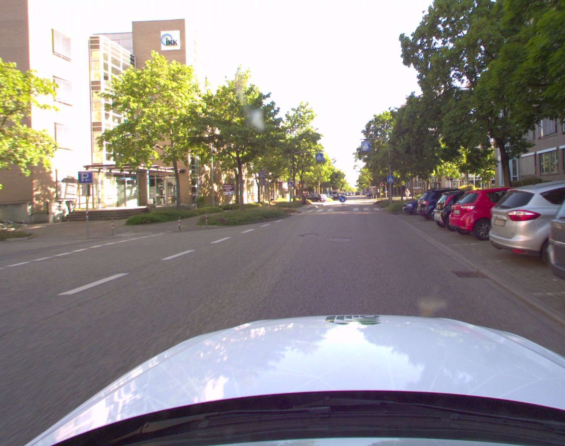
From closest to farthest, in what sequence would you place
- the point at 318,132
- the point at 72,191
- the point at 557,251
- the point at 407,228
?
the point at 557,251, the point at 407,228, the point at 72,191, the point at 318,132

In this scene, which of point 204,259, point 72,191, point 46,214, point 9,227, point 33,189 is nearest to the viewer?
point 204,259

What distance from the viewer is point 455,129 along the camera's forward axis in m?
13.5

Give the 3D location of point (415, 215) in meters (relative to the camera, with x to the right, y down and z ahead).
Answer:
(8.10, -0.38, 19.02)

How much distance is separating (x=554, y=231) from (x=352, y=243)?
20.6 ft

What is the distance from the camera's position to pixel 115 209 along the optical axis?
94.8 feet

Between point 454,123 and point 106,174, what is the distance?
3086 cm

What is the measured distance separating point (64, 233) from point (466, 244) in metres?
20.2

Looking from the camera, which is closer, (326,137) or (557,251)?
(557,251)

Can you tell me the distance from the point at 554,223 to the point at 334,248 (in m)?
5.77

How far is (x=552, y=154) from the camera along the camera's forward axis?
2626cm

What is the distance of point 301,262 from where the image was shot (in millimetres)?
7461

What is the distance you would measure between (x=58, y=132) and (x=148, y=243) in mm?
21920

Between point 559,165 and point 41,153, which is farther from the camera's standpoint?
point 559,165

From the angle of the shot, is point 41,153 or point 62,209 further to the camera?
point 62,209

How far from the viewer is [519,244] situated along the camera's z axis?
5.54 metres

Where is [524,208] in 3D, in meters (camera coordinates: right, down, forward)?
(4.53, -0.23, 5.46)

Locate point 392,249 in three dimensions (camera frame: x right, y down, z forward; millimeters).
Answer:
(2918, 698, 8361)

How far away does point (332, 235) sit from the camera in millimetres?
11791

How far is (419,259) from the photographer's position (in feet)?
23.2

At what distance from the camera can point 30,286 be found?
25.3 ft

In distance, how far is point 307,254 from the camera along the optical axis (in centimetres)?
839

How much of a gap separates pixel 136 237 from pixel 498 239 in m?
14.8
